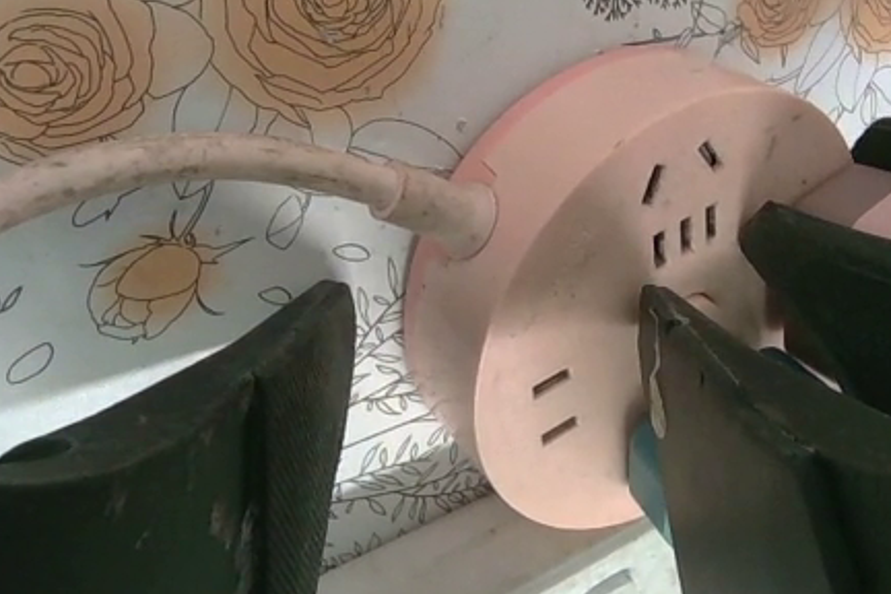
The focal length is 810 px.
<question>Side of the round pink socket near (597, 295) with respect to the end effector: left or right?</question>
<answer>Right</answer>
